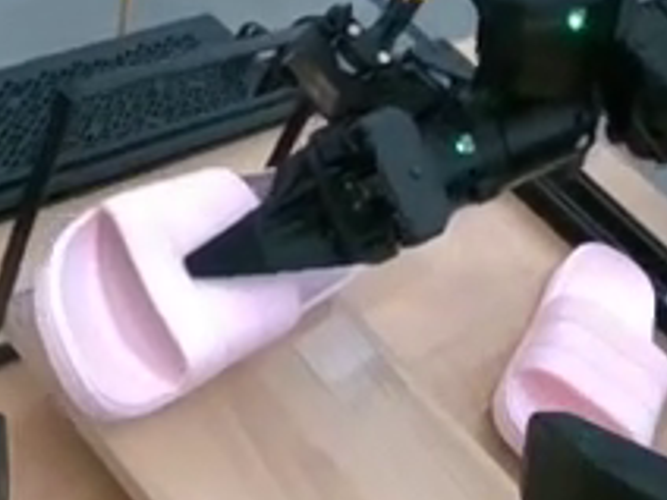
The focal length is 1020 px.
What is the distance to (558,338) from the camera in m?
0.710

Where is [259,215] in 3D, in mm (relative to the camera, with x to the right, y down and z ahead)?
(-37, -16, 488)

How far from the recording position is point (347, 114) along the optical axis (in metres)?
0.491

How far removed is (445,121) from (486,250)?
0.358 metres

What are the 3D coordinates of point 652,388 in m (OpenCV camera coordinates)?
(0.210, 0.094, 0.717)

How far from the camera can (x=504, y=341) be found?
767 millimetres

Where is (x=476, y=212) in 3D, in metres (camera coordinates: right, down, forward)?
(0.114, -0.030, 0.869)

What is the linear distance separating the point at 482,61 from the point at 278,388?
0.198 meters

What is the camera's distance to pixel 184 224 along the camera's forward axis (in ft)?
1.640

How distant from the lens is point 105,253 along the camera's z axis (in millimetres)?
484

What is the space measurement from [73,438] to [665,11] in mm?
366

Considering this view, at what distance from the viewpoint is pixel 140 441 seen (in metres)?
0.478

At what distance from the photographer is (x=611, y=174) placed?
3.348ft

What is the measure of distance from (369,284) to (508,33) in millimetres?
303

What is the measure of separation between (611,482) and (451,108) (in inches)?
16.09

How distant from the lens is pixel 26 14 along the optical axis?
230.8cm

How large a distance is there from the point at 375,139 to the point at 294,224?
77mm

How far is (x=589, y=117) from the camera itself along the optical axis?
51.2 centimetres
